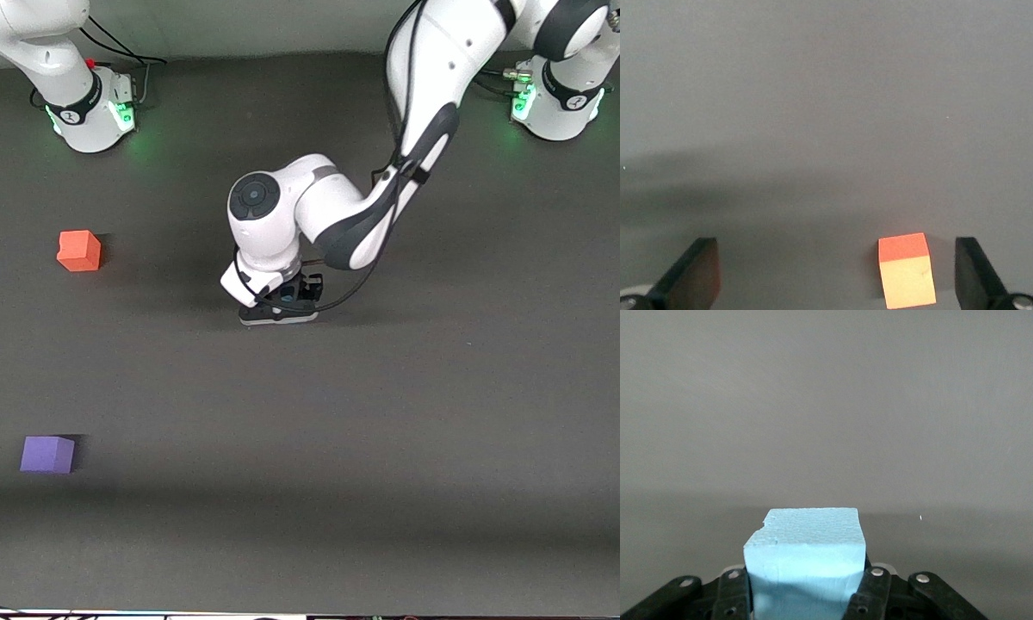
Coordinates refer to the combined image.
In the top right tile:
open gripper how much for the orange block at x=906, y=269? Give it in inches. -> 2.5
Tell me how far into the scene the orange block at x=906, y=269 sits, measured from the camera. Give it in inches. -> 18.9
